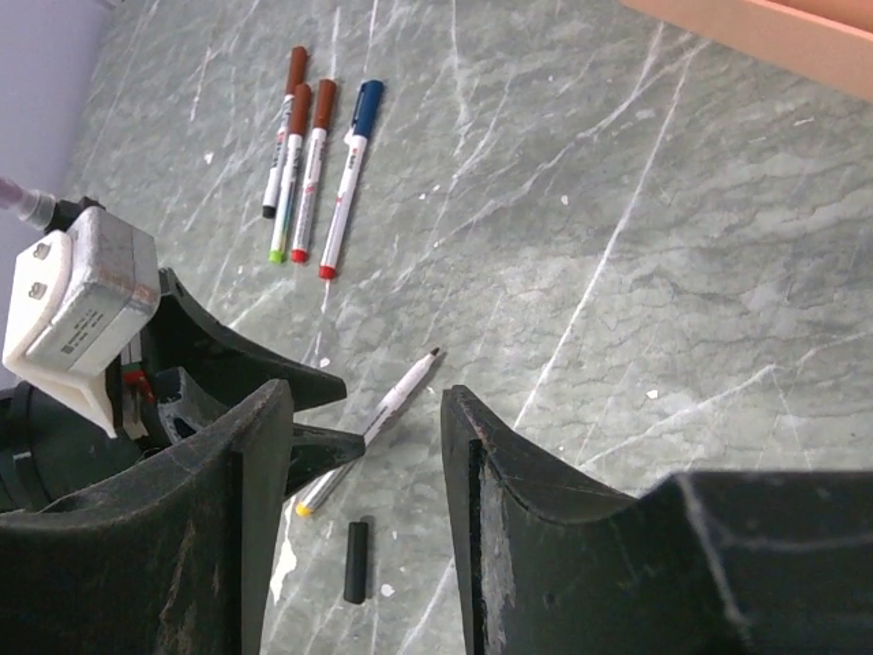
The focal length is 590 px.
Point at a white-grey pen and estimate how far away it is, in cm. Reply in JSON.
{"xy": [393, 401], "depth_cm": 33.7}
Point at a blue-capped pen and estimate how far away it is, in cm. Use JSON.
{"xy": [368, 98], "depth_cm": 40.2}
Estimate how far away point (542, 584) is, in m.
0.059
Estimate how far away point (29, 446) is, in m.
0.223
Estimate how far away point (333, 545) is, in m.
0.345
